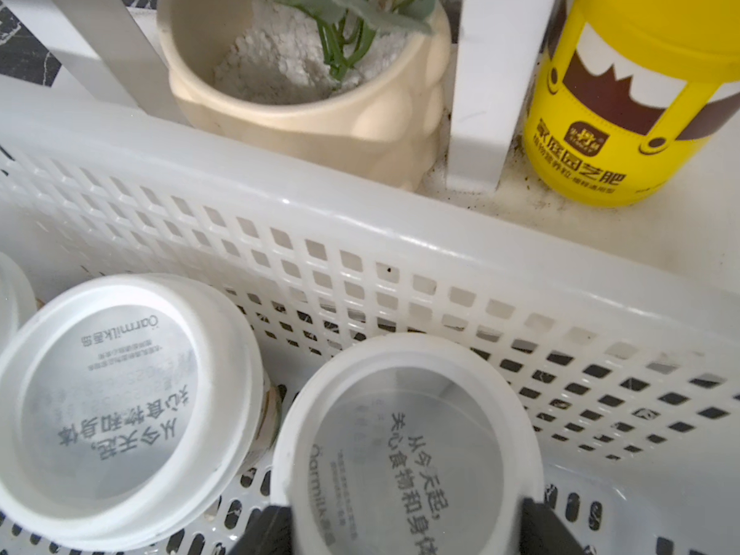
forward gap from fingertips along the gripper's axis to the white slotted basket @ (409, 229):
32 mm
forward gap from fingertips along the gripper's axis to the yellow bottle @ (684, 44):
69 mm
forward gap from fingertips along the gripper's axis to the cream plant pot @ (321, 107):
67 mm
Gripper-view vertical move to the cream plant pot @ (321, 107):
Up
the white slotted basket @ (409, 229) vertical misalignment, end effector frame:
Up by 55 mm
